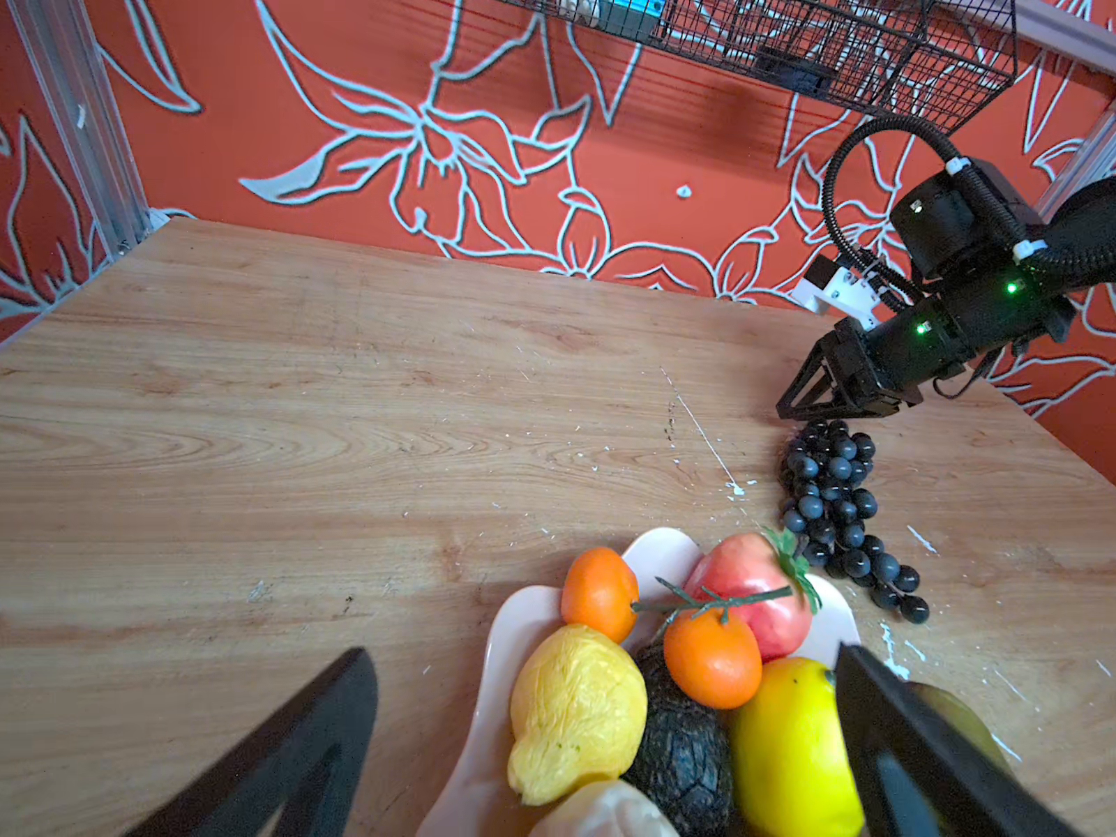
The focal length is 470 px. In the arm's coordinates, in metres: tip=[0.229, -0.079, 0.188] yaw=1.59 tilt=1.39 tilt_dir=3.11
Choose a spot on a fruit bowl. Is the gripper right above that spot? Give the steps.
Fruit bowl: pixel (477, 806)
Going straight down, the gripper lands: below the picture
Error right in the picture ≈ -0.016 m
Error up in the picture ≈ 0.011 m
Picture right, in the arm's axes = (cos(yaw), sin(yaw)) = (cos(1.59), sin(1.59)) = (-0.019, 1.000)
Picture up, in the arm's axes = (-sin(yaw), cos(yaw)) = (-1.000, -0.019)
Move = error right × picture right + error up × picture up = -0.016 × (-0.019, 1.000) + 0.011 × (-1.000, -0.019) = (-0.011, -0.016) m
New position = tip + move = (0.229, -0.079) + (-0.011, -0.016) = (0.218, -0.095) m
Length of the move = √((-0.011)² + (-0.016)²) = 0.019 m
Lined up (within 0.02 m)? 0.019 < 0.02, so yes
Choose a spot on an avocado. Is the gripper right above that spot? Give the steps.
Avocado: pixel (682, 762)
Going straight down, the gripper lands: below the picture
Error right in the picture ≈ 0.065 m
Error up in the picture ≈ 0.027 m
Picture right, in the arm's axes = (cos(yaw), sin(yaw)) = (cos(1.59), sin(1.59)) = (-0.019, 1.000)
Picture up, in the arm's axes = (-sin(yaw), cos(yaw)) = (-1.000, -0.019)
Move = error right × picture right + error up × picture up = 0.065 × (-0.019, 1.000) + 0.027 × (-1.000, -0.019) = (-0.028, 0.064) m
New position = tip + move = (0.229, -0.079) + (-0.028, 0.064) = (0.201, -0.015) m
Length of the move = √((-0.028)² + 0.064²) = 0.070 m
Lined up (within 0.02 m)? 0.070 ≥ 0.02, so no
